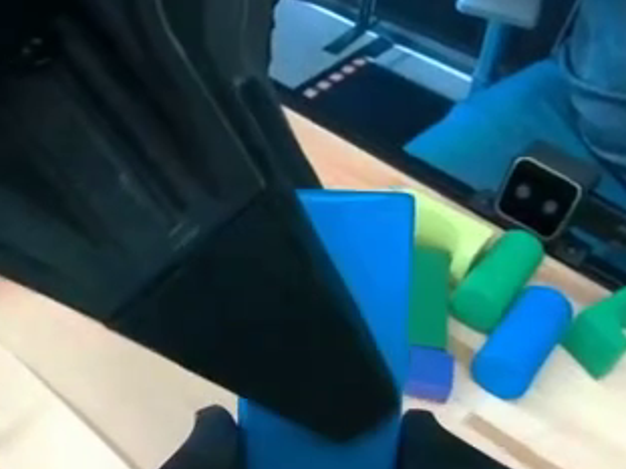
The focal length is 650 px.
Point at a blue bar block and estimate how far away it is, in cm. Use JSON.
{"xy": [514, 355], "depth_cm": 32.9}
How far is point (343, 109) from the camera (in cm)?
193.8
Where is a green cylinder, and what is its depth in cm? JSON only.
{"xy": [486, 292], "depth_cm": 35.2}
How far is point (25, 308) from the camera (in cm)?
36.4
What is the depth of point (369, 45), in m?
2.18
